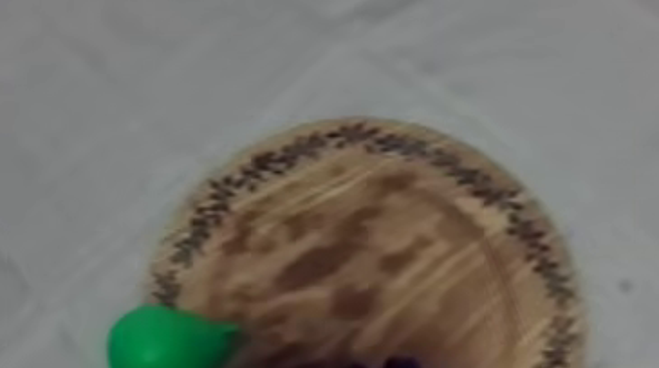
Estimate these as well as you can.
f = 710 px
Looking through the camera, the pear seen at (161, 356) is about 41 cm away.
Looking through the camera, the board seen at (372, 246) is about 50 cm away.
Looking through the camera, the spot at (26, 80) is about 58 cm away.
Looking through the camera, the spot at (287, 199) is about 51 cm away.
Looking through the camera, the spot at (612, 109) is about 54 cm away.
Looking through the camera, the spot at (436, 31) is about 58 cm away.
